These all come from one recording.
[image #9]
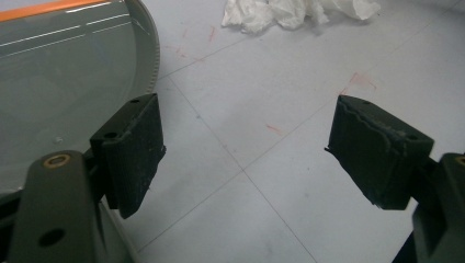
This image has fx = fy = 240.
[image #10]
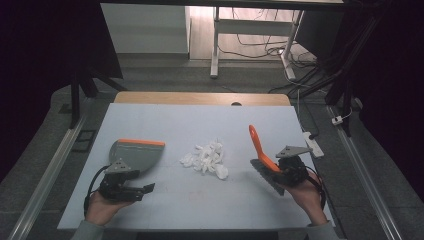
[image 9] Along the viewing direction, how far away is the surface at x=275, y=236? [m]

Roughly 0.148 m

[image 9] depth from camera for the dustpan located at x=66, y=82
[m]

Roughly 0.163 m

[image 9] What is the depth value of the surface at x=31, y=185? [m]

Roughly 0.059 m

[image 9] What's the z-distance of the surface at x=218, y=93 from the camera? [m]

Roughly 0.184 m

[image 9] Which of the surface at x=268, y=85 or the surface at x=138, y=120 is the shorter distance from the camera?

The surface at x=138, y=120

